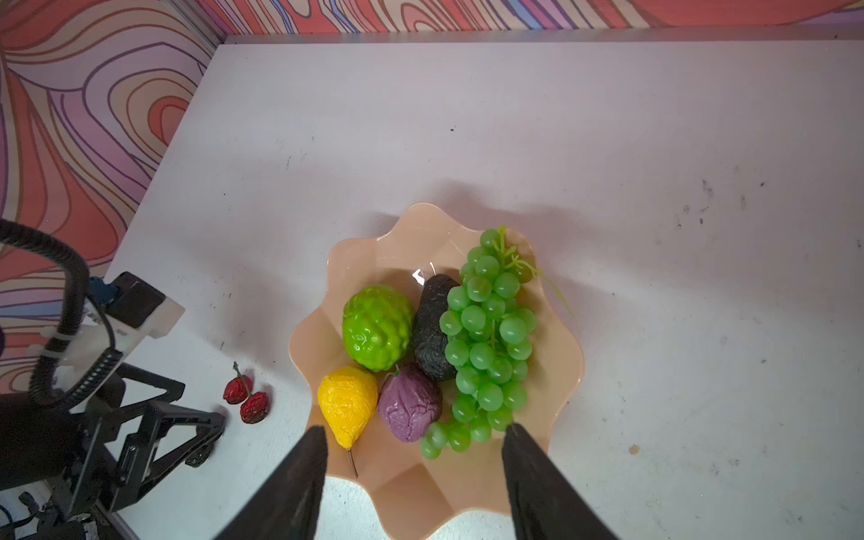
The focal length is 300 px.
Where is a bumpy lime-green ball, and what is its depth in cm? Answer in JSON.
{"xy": [379, 310], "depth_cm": 26.3}
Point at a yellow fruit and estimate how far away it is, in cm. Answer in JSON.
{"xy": [349, 387], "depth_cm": 25.5}
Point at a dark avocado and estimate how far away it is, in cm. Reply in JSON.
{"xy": [430, 340], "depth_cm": 25.8}
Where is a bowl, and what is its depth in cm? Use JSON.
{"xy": [418, 490], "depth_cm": 24.5}
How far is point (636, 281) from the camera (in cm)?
27.3
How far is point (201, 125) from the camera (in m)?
0.557
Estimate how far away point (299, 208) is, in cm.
42.7
